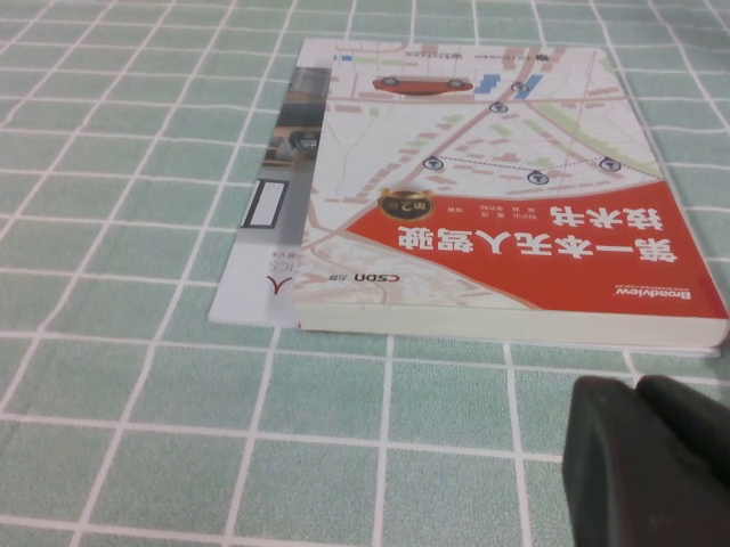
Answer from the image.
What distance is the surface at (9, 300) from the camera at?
~33.5 cm

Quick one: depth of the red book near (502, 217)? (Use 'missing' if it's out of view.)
~33.5 cm

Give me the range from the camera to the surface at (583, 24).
~53.8 cm

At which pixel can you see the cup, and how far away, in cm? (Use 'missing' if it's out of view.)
missing

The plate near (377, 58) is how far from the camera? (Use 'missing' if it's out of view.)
missing

